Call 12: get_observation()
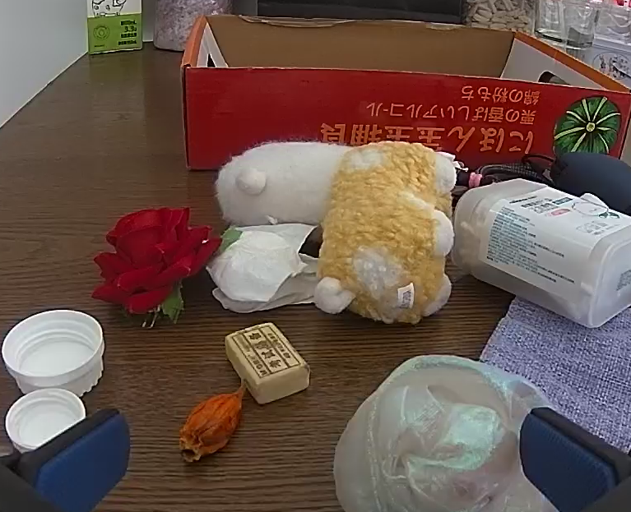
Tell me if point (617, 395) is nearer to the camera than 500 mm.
yes
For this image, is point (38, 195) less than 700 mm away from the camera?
yes
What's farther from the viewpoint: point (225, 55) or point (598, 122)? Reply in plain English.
Measured from the camera, the farther of point (225, 55) and point (598, 122) is point (225, 55).
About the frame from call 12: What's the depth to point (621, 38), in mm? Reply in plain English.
The range from the camera to point (621, 38) is 792 mm.
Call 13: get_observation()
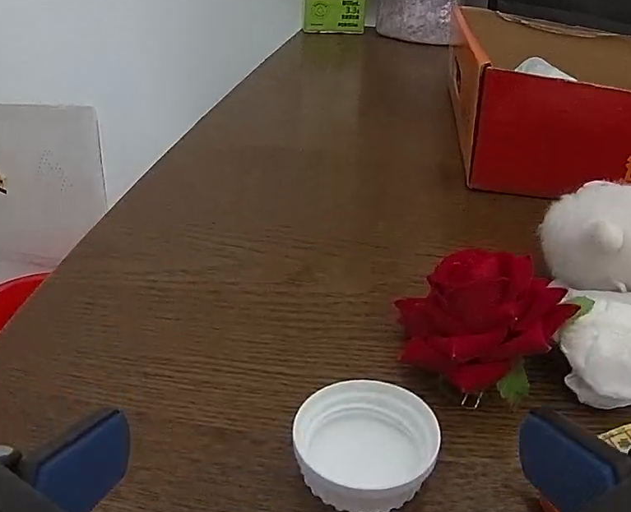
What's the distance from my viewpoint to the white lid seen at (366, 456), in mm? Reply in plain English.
From the look of it, the white lid seen at (366, 456) is 164 mm from the camera.
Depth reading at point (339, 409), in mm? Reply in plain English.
The z-distance from the camera to point (339, 409) is 177 mm.
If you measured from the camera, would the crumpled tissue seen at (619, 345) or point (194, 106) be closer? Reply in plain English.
In the depth comparison of the crumpled tissue seen at (619, 345) and point (194, 106), the closer one is the crumpled tissue seen at (619, 345).
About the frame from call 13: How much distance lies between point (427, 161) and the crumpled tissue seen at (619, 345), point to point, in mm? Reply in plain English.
A straight line from point (427, 161) to the crumpled tissue seen at (619, 345) would be 212 mm long.
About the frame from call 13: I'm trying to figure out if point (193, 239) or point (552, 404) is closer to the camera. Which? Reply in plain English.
Weighing point (193, 239) against point (552, 404) for camera distance, the nearer is point (552, 404).
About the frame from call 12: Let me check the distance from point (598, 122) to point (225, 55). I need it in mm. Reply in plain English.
The distance separating point (598, 122) and point (225, 55) is roughly 360 mm.
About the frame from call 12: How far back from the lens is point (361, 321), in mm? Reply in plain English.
Looking through the camera, point (361, 321) is about 276 mm away.
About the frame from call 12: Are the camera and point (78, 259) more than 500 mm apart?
no
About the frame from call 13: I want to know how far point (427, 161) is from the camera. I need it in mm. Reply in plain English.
The depth of point (427, 161) is 379 mm.
